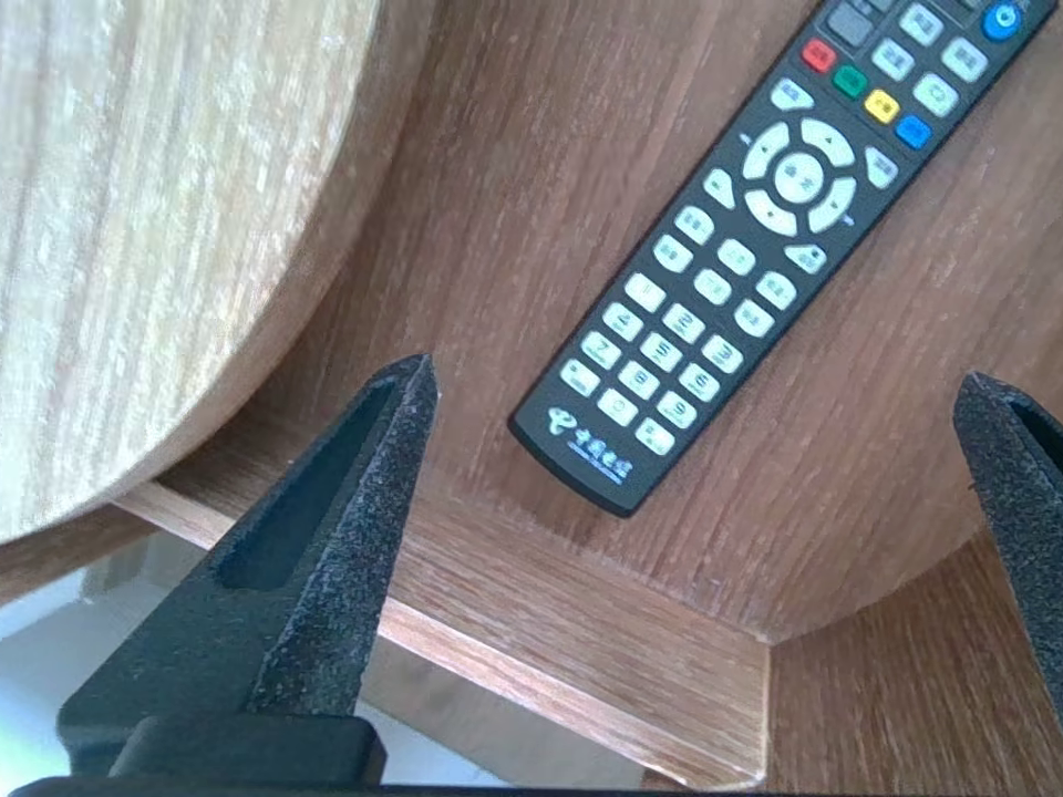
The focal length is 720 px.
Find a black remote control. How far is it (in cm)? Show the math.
Position in the image: (888, 68)
Endpoints: (707, 155), (838, 265)
Span in the image = sqrt((838 - 707)^2 + (265 - 155)^2) = 171 px
Actual span: about 5.0 cm
Depth = focal length * actual span / span in the image = 720 * 5.0 / 171 = 21.1 cm
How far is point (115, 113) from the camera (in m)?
0.151
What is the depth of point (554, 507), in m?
0.260
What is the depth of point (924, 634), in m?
0.213
